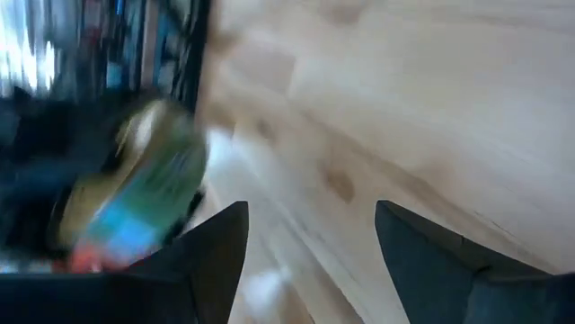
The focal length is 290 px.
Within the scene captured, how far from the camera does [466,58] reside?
0.440ft

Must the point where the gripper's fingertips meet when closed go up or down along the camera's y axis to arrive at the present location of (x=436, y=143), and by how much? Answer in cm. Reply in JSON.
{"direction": "up", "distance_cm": 3.0}

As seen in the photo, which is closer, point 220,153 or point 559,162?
point 559,162

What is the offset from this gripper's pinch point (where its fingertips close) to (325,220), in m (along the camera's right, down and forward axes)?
(0.017, 0.023, 0.108)

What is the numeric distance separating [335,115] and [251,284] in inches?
8.45

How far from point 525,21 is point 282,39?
0.200 meters

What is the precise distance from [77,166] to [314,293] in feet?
0.591

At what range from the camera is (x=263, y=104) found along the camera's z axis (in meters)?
0.306

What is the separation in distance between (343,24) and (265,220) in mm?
191

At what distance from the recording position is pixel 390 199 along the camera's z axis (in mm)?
169

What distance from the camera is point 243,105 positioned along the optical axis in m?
0.350

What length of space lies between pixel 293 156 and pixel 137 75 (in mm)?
382

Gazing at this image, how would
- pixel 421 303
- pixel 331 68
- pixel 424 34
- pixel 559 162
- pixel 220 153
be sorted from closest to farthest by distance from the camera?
pixel 421 303 → pixel 559 162 → pixel 424 34 → pixel 331 68 → pixel 220 153

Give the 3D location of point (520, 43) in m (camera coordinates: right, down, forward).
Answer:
(0.094, -0.049, 0.117)

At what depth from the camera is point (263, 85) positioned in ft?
1.008

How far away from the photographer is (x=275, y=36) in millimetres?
289

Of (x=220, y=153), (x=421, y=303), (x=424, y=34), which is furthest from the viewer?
(x=220, y=153)

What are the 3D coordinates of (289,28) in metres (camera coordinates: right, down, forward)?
(0.000, -0.125, 0.266)

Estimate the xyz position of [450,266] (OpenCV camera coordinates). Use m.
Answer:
(0.037, 0.023, 0.066)

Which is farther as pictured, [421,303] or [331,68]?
[331,68]

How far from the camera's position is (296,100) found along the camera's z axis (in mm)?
253

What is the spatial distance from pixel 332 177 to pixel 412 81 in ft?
0.278

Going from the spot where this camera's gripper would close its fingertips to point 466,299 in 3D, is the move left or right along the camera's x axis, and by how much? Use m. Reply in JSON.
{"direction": "right", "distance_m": 0.027}

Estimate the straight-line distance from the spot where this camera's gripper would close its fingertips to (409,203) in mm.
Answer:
74

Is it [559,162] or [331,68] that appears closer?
[559,162]

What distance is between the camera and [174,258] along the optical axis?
6.3 cm

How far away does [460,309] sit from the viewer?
63mm
